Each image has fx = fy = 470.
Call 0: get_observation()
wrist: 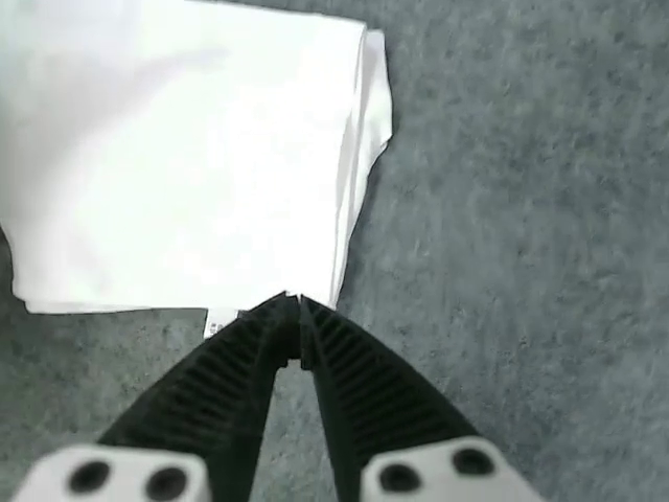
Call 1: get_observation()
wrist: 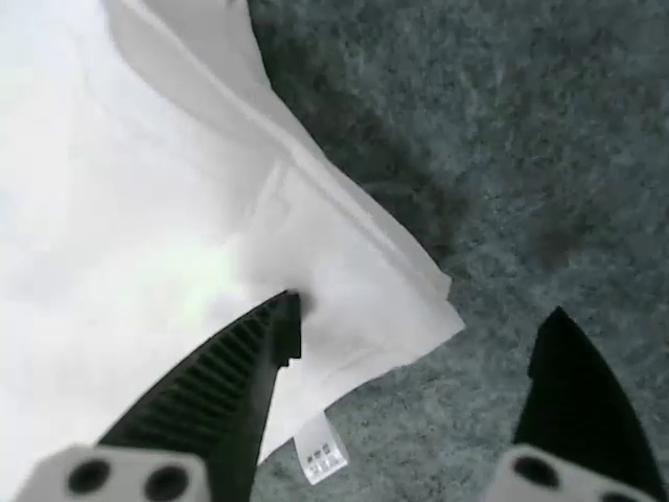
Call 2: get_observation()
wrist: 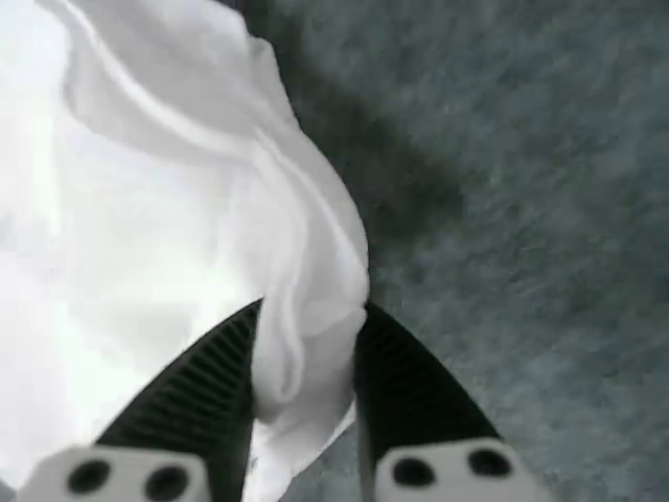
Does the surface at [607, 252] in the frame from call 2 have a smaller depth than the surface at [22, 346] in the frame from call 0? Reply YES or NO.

YES

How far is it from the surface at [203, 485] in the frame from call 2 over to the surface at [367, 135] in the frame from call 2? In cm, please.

9.1 centimetres

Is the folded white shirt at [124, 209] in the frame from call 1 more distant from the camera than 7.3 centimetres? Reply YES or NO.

YES

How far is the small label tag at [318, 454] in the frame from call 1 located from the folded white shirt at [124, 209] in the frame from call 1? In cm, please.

9.2 centimetres

